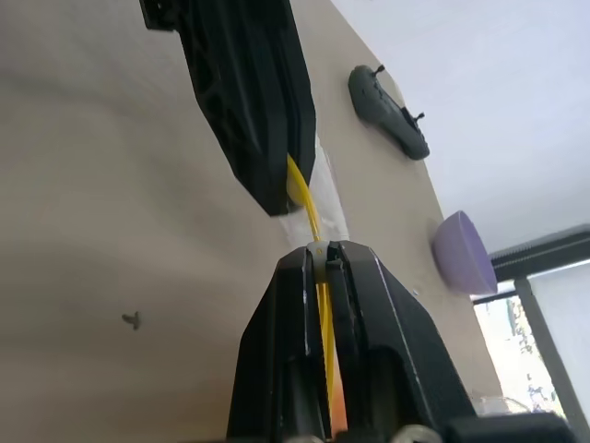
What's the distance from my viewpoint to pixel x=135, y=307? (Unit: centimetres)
14.5cm
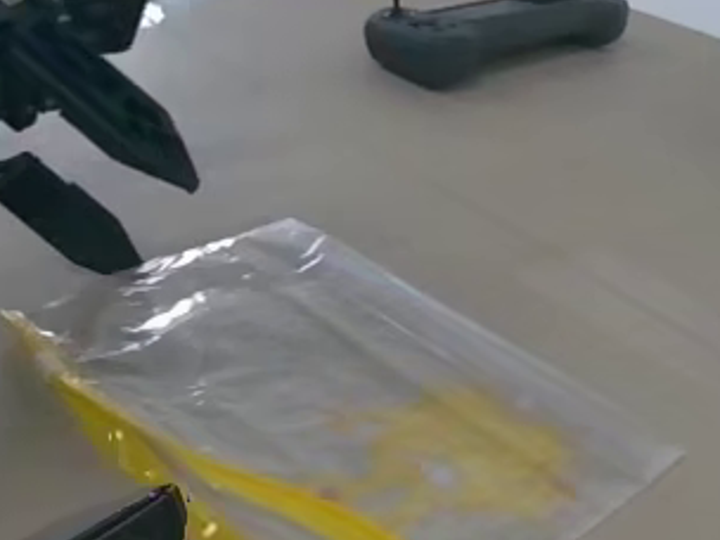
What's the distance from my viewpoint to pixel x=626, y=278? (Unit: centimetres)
41.2cm
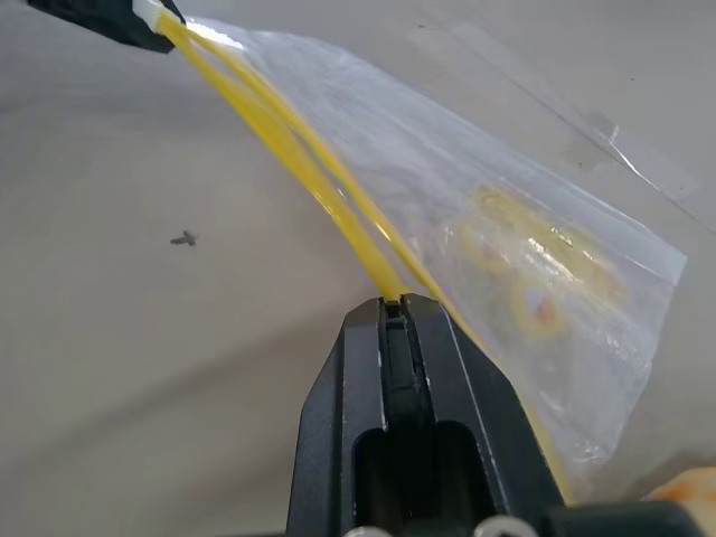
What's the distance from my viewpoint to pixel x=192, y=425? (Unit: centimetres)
11.4cm
